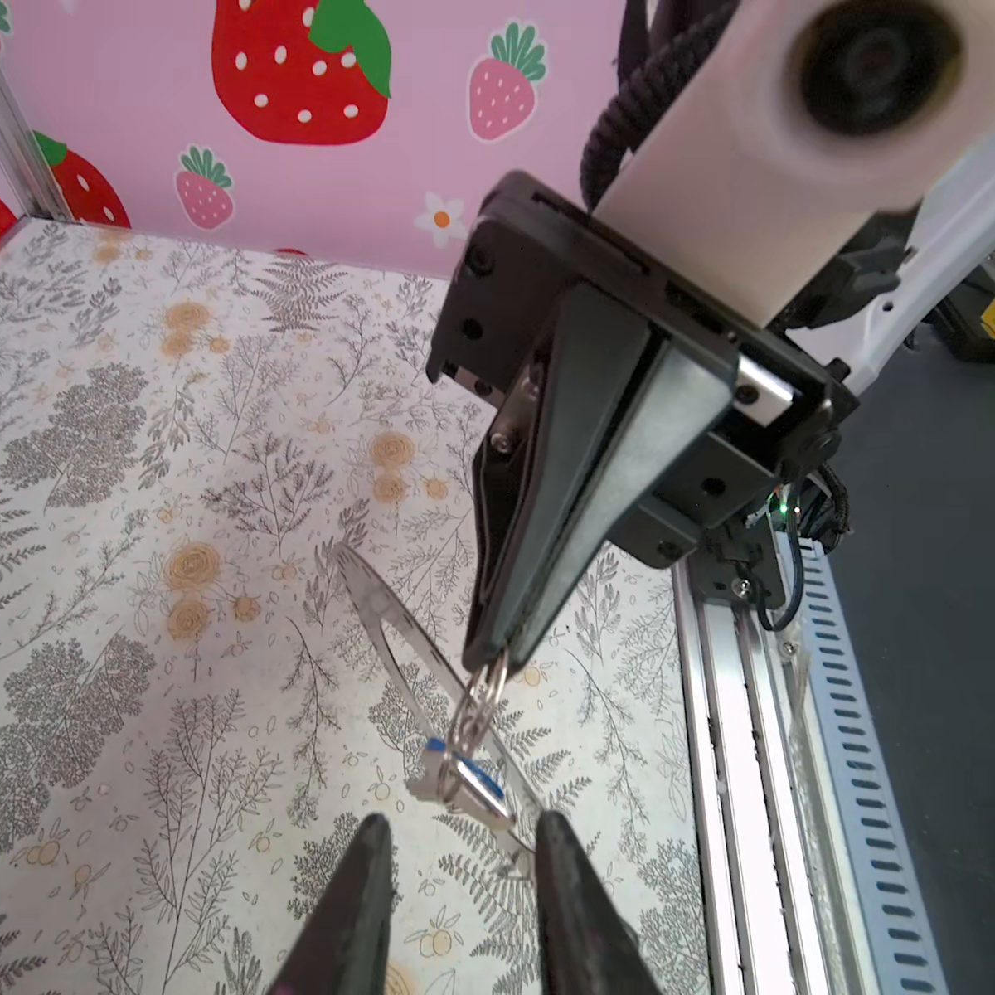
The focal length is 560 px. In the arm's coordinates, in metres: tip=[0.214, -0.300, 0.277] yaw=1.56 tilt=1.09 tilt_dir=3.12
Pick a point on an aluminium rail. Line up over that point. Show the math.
Aluminium rail: at (738, 690)
Going straight down, the gripper lands at: (450, 920)
Offset right in the image ≈ 0.206 m
Offset up in the image ≈ 0.127 m
Image right, in the arm's axes = (cos(yaw), sin(yaw)) = (cos(1.56), sin(1.56)) = (0.011, 1.000)
Image up, in the arm's axes = (-sin(yaw), cos(yaw)) = (-1.000, 0.011)
Move = offset right × image right + offset up × image up = 0.206 × (0.011, 1.000) + 0.127 × (-1.000, 0.011) = (-0.125, 0.207) m
New position = tip + move = (0.214, -0.300) + (-0.125, 0.207) = (0.089, -0.093) m
Length of the move = √((-0.125)² + 0.207²) = 0.242 m
Lined up to begin with (within 0.02 m)? 0.242 ≥ 0.02, so no
